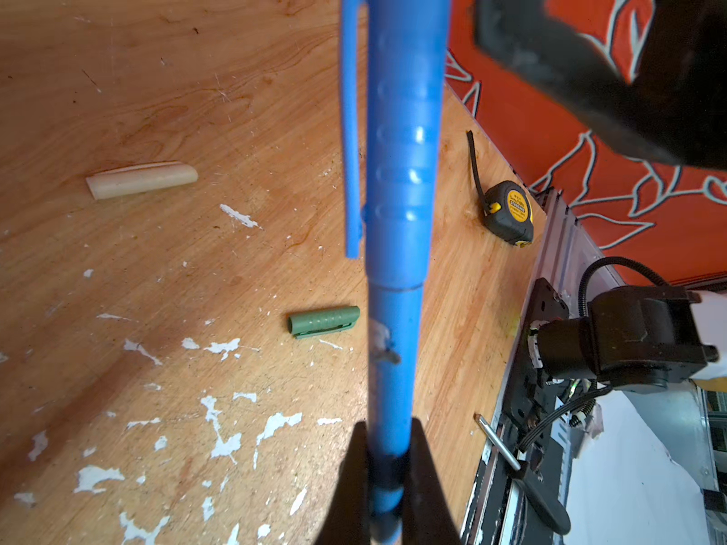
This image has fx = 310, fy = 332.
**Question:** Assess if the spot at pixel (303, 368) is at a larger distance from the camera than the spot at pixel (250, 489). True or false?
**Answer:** True

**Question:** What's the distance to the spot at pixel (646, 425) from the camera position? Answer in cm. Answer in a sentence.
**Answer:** In this image, the depth of the spot at pixel (646, 425) is roughly 46.4 centimeters.

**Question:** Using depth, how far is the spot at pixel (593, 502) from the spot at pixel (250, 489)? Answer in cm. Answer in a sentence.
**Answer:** A string stretched from the spot at pixel (593, 502) to the spot at pixel (250, 489) would measure 39.1 centimeters.

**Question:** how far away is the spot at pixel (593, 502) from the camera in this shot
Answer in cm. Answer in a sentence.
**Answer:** The range from the camera to the spot at pixel (593, 502) is 34.9 centimeters.

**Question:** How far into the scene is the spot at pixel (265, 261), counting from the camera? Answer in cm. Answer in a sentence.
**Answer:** Along the camera's viewing axis, the spot at pixel (265, 261) is 23.9 centimeters out.

